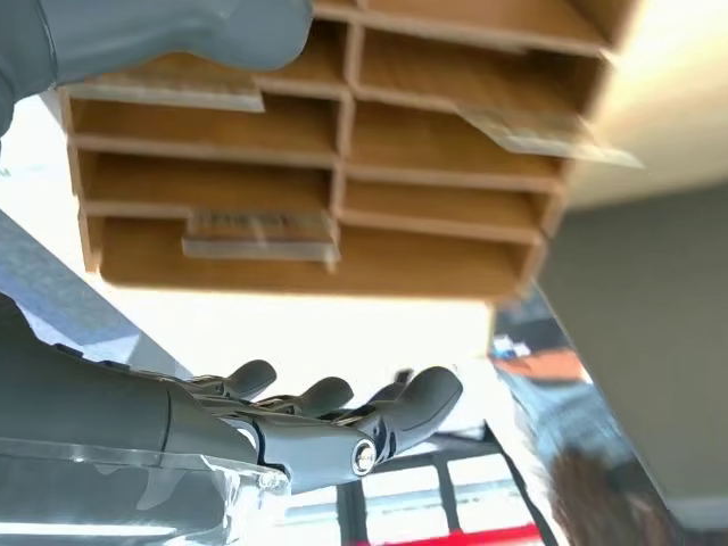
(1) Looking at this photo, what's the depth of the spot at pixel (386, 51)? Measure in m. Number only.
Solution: 0.207
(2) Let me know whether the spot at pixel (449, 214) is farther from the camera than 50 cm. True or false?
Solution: false
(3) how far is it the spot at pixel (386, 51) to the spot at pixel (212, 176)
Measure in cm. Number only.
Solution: 9.0
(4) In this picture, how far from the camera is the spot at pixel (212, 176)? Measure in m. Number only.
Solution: 0.207
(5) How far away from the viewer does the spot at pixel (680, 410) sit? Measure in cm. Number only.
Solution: 23.9
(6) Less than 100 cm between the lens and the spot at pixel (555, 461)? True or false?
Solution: true
